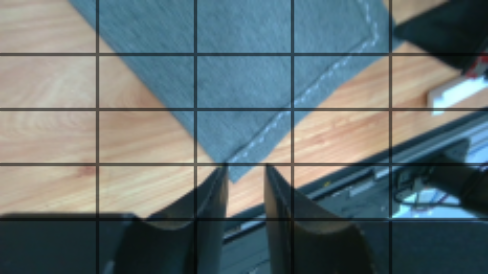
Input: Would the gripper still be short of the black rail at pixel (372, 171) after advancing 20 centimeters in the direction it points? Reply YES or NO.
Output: NO.
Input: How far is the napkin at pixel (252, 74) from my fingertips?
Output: 13.1 centimeters.
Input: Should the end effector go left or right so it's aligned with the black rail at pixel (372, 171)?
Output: Right.
